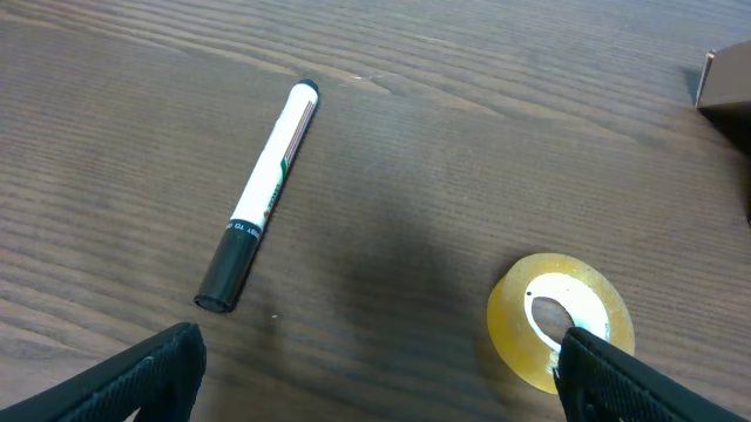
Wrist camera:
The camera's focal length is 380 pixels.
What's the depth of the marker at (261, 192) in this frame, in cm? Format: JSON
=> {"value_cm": 18}
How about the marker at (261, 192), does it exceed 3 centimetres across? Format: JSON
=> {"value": false}
